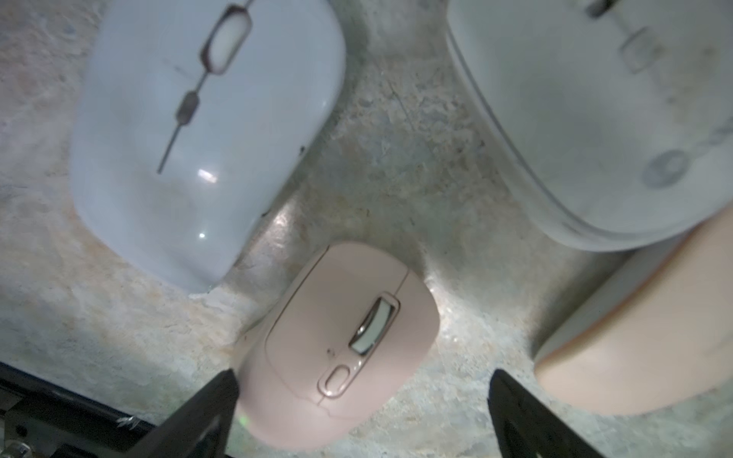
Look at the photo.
1. pointing at the pale pink mouse seen at 337,348: required horizontal and vertical move
Use cm.
Left 0.9 centimeters, up 1.4 centimeters
2. Say whether the arm needs to shift left or right to align with the bluish-white mouse seen at 206,131.
Left
3. Looking at this frame, how far are the fingertips from the flat peach-pink mouse seen at 635,337? Use cm.
10.2 centimeters
4. What's the left-right separation from the fingertips to the whitish grey mouse seen at 594,118? Use cm.
Right 5.6 centimeters
5. What is the forward (approach-axis) distance from the jaw tips to the bluish-white mouse seen at 206,131? Use cm.
1.0 centimeters
